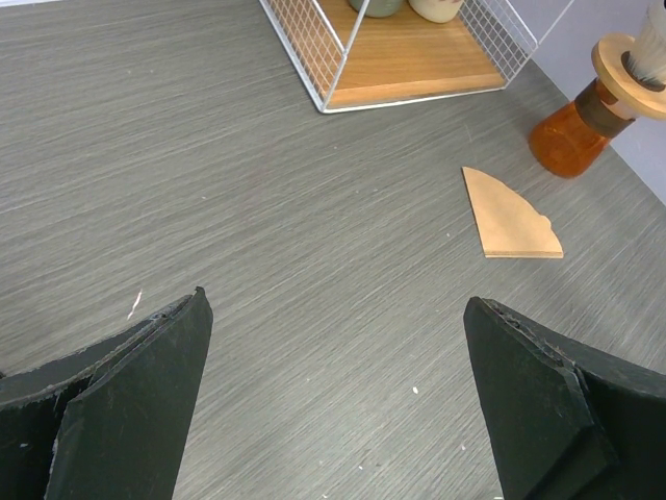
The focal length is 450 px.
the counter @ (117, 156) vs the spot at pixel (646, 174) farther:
The spot at pixel (646, 174).
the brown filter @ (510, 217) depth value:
0.522 meters.
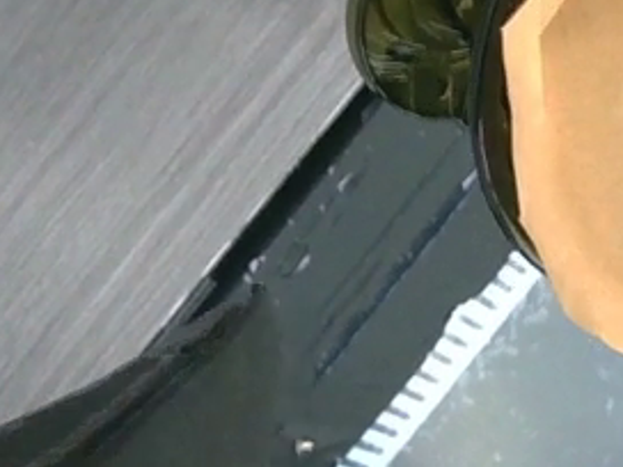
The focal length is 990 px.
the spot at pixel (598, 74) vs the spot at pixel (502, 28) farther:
The spot at pixel (598, 74).
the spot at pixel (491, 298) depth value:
0.465 meters.
